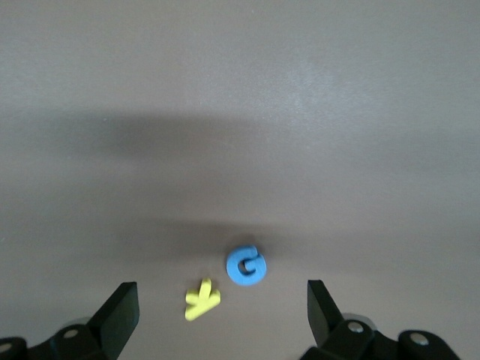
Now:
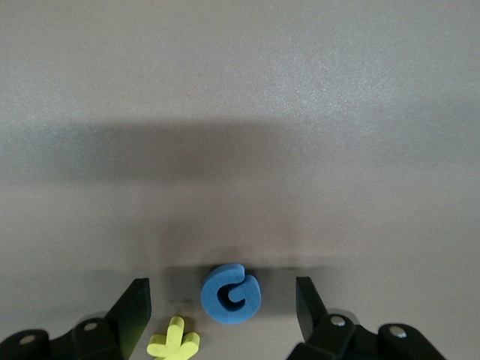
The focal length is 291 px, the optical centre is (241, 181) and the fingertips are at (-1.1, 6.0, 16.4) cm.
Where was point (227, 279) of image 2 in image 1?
[245, 255]
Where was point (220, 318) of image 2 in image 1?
[238, 281]
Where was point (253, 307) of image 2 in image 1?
[260, 274]
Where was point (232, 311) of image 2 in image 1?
[247, 277]
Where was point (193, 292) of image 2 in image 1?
[218, 261]
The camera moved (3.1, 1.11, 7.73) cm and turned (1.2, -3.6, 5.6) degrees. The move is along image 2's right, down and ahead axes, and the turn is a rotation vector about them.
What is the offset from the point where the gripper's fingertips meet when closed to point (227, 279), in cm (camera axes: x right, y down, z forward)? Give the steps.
Same point in image 1: (245, 255)
Lens distortion: small
Without the rotation = (245, 255) rotated by (-1.2, 3.6, -5.6) degrees = (271, 260)
Disparity in x = 271 - 227 = 44 px
Pixels from centre = 271 - 241 = 30 px
Depth = (focal length * move right - pixels from centre * move ahead) / disparity = (291 * 3.1 - 30 * 7.73) / 44 = (902.1 - 231.9) / 44 = 670.2 / 44 = 15.2 cm
Right of the camera = (x - centre x) * depth / focal length = (227 - 241) * 15.2 / 291 = -0.7 cm
Down from the camera = (y - centre y) * depth / focal length = (279 - 181) * 15.2 / 291 = 5.1 cm
Offset = (right, down, depth) - fingertips = (-0.7, 5.1, 15.2) - (-1.1, 6.0, 16.4) = (0.4, -0.9, -1.2) cm
Would the fingertips close on that exact spot? yes
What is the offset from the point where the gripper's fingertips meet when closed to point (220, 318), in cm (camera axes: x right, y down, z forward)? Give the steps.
Same point in image 1: (238, 281)
Lens distortion: small
Without the rotation = (238, 281) rotated by (-1.2, 3.6, -5.6) degrees = (266, 287)
Disparity in x = 266 - 220 = 46 px
Pixels from centre = 266 - 241 = 25 px
Depth = (focal length * move right - pixels from centre * move ahead) / disparity = (291 * 3.1 - 25 * 7.73) / 46 = (902.1 - 193.25) / 46 = 708.85 / 46 = 15.4 cm
Right of the camera = (x - centre x) * depth / focal length = (220 - 241) * 15.4 / 291 = -1.1 cm
Down from the camera = (y - centre y) * depth / focal length = (318 - 181) * 15.4 / 291 = 7.3 cm
Offset = (right, down, depth) - fingertips = (-1.1, 7.3, 15.4) - (-1.1, 6.0, 16.4) = (0.0, 1.3, -1.0) cm
Would the fingertips close on that exact spot? maybe
